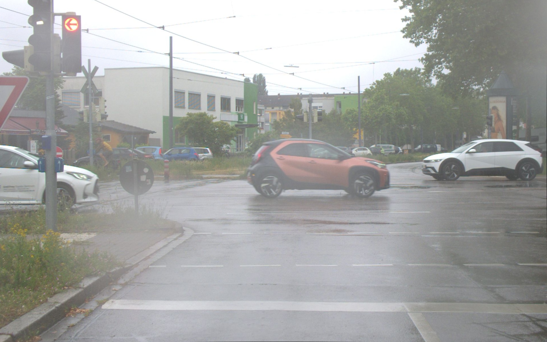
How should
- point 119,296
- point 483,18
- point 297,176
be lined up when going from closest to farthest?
point 119,296 < point 297,176 < point 483,18

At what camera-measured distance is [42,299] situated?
8.56m

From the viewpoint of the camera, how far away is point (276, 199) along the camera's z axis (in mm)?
24515

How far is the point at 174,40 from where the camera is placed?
9.01 m

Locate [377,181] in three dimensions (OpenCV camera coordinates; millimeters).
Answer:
(2769, 362, 25528)

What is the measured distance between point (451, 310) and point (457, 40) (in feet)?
154

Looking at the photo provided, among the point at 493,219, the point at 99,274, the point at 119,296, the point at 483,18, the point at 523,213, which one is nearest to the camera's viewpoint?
the point at 119,296

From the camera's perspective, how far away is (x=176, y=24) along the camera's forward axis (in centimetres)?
909

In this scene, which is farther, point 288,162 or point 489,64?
point 489,64

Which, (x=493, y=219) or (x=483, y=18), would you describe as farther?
(x=483, y=18)

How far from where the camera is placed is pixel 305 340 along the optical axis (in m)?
7.60

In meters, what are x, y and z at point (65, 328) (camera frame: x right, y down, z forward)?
(-1.83, 1.42, 8.67)

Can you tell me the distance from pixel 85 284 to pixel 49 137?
4.82 feet

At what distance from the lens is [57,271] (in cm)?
938

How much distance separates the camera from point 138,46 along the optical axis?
9008 mm

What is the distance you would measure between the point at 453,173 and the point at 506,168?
79.5 inches

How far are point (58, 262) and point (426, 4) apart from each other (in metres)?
55.3

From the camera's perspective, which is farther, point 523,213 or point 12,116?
point 523,213

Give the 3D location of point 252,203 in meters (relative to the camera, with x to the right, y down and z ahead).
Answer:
(-0.47, 0.85, 23.62)

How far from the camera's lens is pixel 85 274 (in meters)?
9.54

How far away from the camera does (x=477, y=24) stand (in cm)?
5394

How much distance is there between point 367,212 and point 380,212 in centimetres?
32

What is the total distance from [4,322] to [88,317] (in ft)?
3.85
